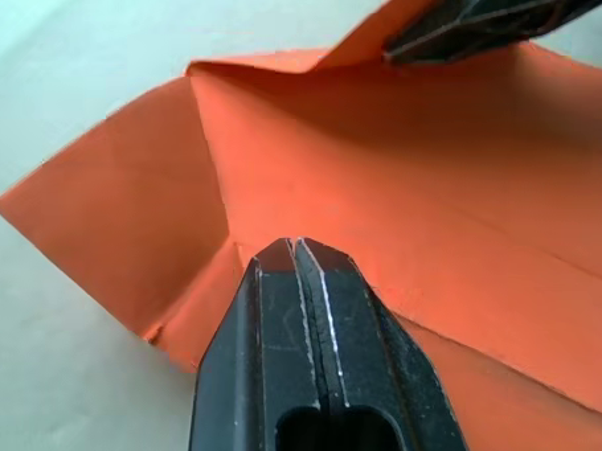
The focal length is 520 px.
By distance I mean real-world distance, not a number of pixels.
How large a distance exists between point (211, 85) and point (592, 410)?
101mm

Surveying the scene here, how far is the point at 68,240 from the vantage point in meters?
0.095

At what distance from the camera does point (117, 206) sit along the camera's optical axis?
0.325 feet

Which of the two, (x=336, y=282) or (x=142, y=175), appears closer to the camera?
(x=336, y=282)

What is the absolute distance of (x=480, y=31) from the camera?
0.384 ft

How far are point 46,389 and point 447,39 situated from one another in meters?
0.109

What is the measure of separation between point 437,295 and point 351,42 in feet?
0.200

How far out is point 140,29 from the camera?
0.448 feet

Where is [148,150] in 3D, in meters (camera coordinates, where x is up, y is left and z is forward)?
(0.016, 0.032, 0.108)

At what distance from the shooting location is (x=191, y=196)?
0.342ft

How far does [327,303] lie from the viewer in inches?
2.73

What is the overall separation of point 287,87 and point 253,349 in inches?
3.21

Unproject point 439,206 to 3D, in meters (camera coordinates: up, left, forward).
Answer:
(0.004, -0.030, 0.117)

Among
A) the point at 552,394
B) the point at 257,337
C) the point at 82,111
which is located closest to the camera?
the point at 257,337

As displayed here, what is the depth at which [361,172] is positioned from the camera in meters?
0.119

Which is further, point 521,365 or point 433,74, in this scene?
point 433,74

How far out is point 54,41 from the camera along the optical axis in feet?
0.431

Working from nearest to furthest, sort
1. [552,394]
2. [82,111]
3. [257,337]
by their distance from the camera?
[257,337], [552,394], [82,111]

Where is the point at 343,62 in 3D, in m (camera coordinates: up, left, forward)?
(0.040, -0.010, 0.131)

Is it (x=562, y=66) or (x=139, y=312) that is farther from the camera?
(x=562, y=66)

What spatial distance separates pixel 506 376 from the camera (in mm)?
92

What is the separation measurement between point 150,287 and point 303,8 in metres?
0.095
